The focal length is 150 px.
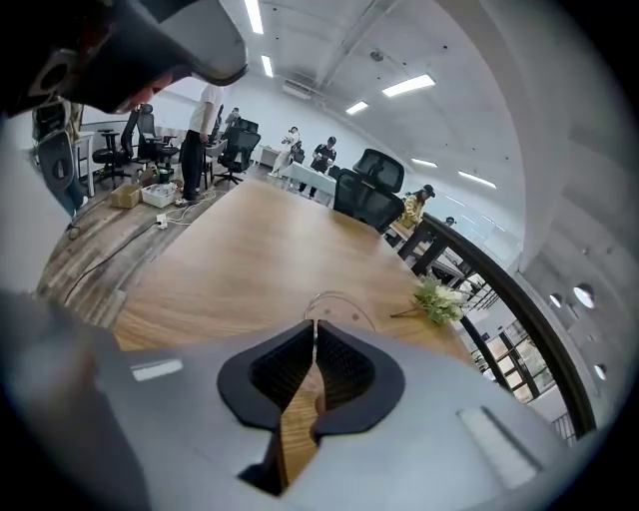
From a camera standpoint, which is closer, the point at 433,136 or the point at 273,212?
the point at 273,212

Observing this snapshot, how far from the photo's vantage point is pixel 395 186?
834 mm

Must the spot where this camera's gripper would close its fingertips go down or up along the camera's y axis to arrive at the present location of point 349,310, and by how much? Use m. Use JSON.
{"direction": "down", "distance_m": 0.060}

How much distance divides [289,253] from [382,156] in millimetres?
850

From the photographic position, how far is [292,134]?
3993 mm

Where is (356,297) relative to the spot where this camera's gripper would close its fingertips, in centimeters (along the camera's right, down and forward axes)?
(8.8, 4.6, 21.2)

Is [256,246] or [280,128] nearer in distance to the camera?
[256,246]

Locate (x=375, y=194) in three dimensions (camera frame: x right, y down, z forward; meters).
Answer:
(0.360, -0.379, 0.909)

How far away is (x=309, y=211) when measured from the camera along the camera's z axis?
2.124 feet

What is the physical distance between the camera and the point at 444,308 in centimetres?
36.1

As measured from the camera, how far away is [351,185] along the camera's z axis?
987 millimetres

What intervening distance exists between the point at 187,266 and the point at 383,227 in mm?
1075

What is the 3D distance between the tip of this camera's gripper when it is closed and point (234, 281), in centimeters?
16.9

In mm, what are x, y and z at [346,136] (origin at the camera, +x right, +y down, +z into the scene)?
(967, -4205, 4621)

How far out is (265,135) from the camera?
4.553 metres

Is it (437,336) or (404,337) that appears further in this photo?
(437,336)

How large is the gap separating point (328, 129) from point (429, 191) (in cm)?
463.7

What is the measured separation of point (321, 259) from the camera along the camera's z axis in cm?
38.0

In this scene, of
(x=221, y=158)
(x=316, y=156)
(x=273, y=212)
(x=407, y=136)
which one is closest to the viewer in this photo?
(x=273, y=212)

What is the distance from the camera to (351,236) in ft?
2.080

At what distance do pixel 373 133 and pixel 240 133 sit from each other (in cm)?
464.2

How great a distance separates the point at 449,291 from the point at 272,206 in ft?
2.191

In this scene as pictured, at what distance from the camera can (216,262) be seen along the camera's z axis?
0.226 meters

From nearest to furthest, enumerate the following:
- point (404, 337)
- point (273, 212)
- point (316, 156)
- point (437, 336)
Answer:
point (404, 337)
point (437, 336)
point (273, 212)
point (316, 156)

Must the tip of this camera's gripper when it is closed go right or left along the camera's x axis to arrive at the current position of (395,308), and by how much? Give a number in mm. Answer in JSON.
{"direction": "right", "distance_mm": 199}

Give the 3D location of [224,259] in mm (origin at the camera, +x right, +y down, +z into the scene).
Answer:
(-169, 13, 240)

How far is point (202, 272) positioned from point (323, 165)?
11.825ft
